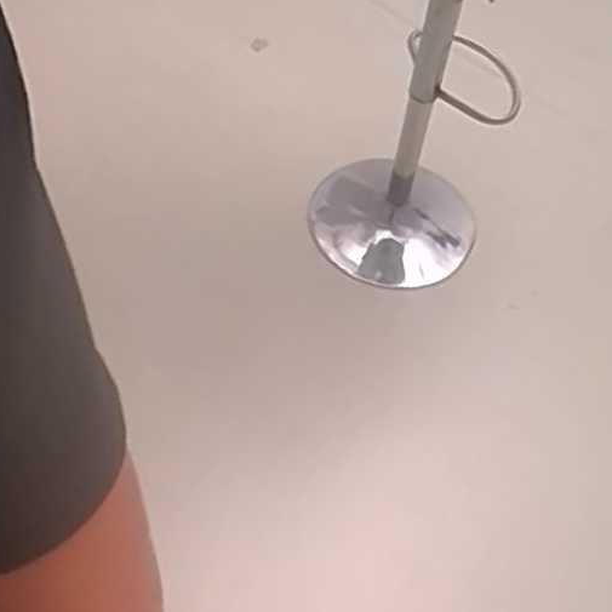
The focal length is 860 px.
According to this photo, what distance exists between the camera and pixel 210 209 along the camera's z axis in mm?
2057

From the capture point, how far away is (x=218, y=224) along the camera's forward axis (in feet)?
6.610

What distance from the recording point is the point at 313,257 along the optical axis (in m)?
1.889

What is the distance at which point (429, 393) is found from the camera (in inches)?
72.23

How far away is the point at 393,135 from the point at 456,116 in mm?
416

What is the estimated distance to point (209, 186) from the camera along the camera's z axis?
2.108 metres

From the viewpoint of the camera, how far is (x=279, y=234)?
194.1 cm

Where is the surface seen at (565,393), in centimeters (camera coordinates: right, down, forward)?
(57.9, 19.4, 193.9)

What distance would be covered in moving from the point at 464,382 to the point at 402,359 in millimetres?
138

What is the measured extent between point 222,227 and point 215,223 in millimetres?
26

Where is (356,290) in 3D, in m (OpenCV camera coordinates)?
(0.110, -0.035, 1.868)

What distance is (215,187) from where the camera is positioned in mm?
2086

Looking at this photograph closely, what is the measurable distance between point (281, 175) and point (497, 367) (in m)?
0.660

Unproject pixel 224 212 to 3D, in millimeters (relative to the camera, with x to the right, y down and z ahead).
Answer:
(-193, -222, 2028)

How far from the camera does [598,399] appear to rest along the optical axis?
190.4 cm

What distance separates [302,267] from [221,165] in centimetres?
41.4

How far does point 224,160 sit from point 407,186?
0.473 meters

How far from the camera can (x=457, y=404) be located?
6.004ft
